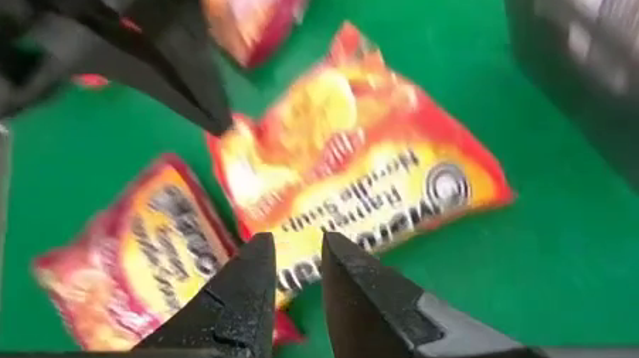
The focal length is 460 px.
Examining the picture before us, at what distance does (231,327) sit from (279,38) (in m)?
0.28

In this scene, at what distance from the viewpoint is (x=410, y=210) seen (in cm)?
20.2

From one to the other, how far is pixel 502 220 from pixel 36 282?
29.6 centimetres

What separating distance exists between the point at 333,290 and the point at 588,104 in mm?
168

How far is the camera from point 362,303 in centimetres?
7.8

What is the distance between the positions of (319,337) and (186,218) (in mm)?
92

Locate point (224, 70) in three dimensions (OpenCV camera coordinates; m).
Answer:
(-0.069, -0.079, 0.331)

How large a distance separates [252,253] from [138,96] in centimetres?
30.0

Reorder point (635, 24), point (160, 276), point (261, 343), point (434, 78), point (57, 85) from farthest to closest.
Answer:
point (434, 78) → point (160, 276) → point (57, 85) → point (635, 24) → point (261, 343)

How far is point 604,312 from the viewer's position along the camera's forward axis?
7.95 inches

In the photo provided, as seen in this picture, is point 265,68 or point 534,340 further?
point 265,68

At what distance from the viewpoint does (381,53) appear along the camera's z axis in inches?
11.55

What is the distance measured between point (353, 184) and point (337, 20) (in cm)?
15.4

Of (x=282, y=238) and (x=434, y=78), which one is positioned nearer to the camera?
(x=282, y=238)

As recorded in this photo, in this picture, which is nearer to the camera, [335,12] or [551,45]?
[551,45]

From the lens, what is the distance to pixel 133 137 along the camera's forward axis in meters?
0.33

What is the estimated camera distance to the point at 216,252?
0.755 feet

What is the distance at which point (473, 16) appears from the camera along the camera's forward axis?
284mm

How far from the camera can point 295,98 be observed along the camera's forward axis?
0.23 m

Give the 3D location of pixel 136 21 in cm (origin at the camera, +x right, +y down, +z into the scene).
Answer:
(-7.7, -6.7, 18.8)

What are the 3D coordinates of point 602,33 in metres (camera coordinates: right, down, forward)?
(0.095, -0.049, 0.168)

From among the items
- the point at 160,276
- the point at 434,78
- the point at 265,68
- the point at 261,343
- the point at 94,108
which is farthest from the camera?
the point at 94,108

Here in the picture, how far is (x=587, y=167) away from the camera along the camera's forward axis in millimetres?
229
